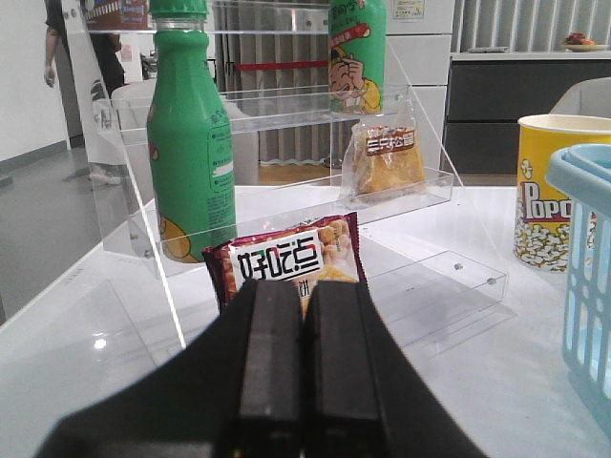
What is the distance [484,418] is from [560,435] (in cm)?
5.2

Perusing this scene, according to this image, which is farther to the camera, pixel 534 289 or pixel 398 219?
pixel 398 219

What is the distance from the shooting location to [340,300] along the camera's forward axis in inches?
4.14

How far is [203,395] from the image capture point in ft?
0.233

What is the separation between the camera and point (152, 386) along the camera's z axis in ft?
0.236

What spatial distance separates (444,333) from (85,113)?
40.8 cm

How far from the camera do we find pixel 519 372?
406mm

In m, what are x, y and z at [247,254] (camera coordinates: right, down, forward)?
(-0.045, 0.035, 0.357)

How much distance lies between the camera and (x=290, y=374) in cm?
8.0

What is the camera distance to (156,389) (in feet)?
0.235

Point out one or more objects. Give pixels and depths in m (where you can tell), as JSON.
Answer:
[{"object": "bread", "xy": [387, 162], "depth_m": 0.494}, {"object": "clear shelf", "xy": [287, 114]}, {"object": "cracker packet", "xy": [291, 262], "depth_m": 0.376}]

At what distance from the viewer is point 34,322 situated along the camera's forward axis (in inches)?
19.38

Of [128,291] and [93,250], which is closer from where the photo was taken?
[128,291]

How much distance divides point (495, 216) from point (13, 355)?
678mm

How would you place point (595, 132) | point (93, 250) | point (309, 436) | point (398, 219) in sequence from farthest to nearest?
1. point (398, 219)
2. point (93, 250)
3. point (595, 132)
4. point (309, 436)

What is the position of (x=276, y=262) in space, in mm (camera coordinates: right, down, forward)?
(-24, 43, 369)

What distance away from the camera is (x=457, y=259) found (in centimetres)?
61.8

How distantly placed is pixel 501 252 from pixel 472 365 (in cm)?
26.5
